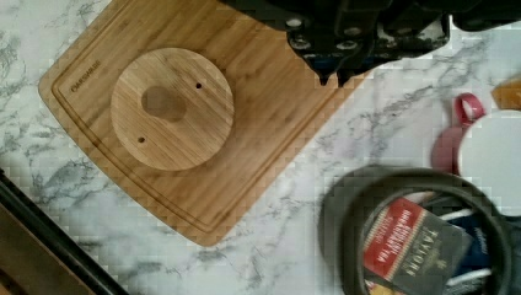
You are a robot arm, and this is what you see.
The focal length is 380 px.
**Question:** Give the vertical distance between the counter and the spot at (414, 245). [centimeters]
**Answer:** 13.2

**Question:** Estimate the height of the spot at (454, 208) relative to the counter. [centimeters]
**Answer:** 11.9

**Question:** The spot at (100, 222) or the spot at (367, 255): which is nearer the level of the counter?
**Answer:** spot at (100, 222)

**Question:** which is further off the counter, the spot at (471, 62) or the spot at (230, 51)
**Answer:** spot at (230, 51)

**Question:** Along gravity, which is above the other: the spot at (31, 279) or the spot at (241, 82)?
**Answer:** spot at (31, 279)

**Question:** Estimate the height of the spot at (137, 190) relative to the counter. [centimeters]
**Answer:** 1.9

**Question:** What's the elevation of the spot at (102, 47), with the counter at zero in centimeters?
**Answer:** 1.9

